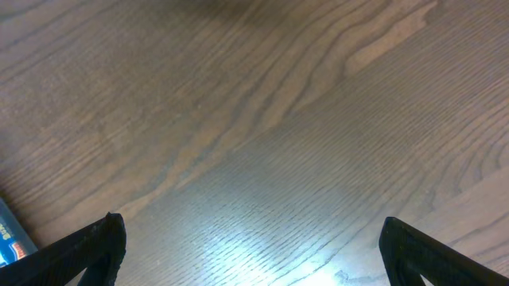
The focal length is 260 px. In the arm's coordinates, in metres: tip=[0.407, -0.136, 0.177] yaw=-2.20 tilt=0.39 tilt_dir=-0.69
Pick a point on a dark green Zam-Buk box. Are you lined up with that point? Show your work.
Dark green Zam-Buk box: at (18, 247)
Going straight down, the gripper lands at: (248, 167)
Error right in the picture ≈ -0.239 m
Error up in the picture ≈ -0.083 m
Picture right, in the arm's axes = (cos(yaw), sin(yaw)) = (cos(-2.20), sin(-2.20)) = (-0.589, -0.808)
Picture up, in the arm's axes = (-sin(yaw), cos(yaw)) = (0.808, -0.589)
Move = error right · picture right + error up · picture up = -0.239 · (-0.589, -0.808) + (-0.083) · (0.808, -0.589) = (0.074, 0.242) m
Target = tip + move = (0.407, -0.136) + (0.074, 0.242) = (0.481, 0.106) m
Distance to move = √(0.074² + 0.242²) = 0.253 m
Lined up (within 0.02 m)? 0.253 ≥ 0.02, so no
